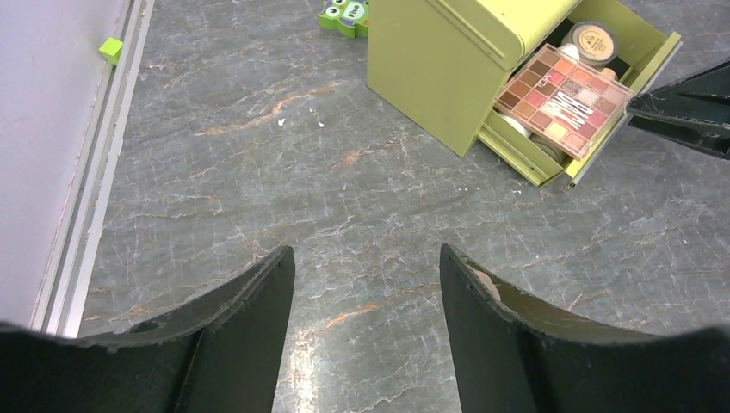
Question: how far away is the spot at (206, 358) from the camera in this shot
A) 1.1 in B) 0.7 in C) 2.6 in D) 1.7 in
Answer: C) 2.6 in

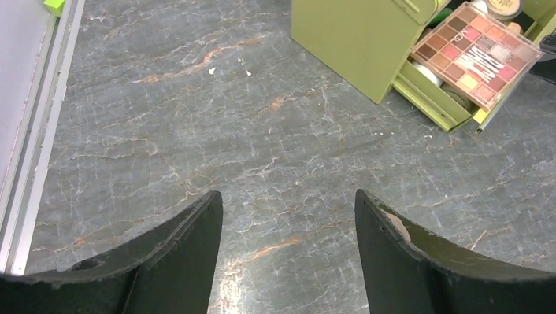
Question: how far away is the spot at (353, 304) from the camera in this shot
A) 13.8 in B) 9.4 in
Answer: A) 13.8 in

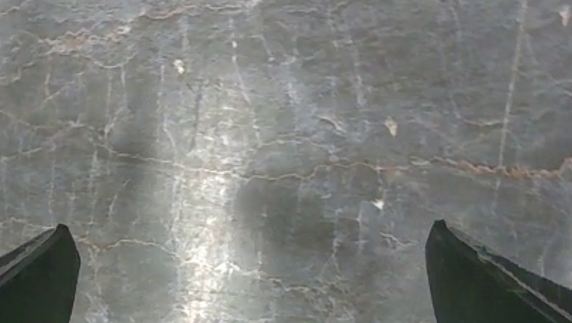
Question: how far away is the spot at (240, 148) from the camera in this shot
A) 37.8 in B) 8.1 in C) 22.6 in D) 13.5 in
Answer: B) 8.1 in

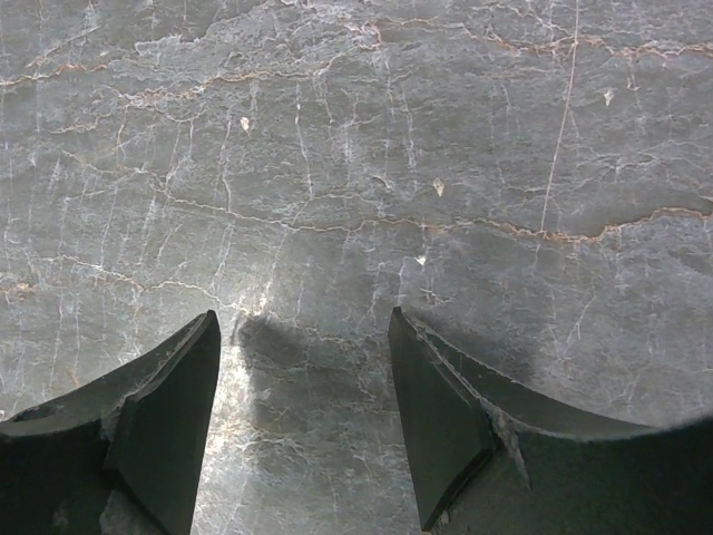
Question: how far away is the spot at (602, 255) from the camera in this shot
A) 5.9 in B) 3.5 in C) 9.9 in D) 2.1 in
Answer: A) 5.9 in

